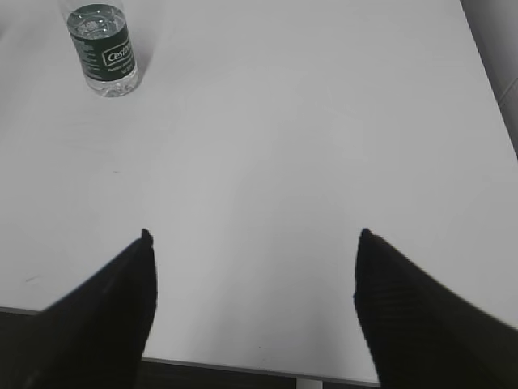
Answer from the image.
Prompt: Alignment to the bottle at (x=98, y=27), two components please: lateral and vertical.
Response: Left: 148 millimeters; up: 46 millimeters.

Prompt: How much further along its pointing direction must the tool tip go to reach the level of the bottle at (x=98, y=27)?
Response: 320 millimeters.

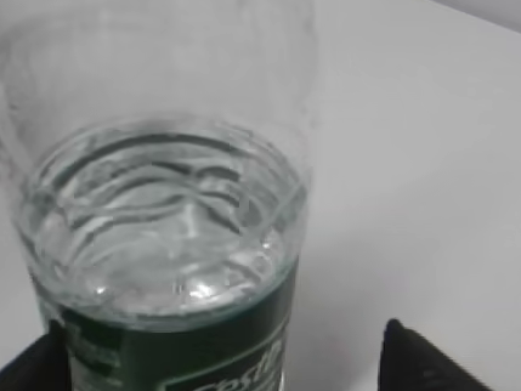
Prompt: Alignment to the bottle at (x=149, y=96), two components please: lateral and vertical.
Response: Left: 36 millimeters; up: 13 millimeters.

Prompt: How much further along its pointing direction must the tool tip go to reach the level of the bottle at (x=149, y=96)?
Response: 224 millimeters.

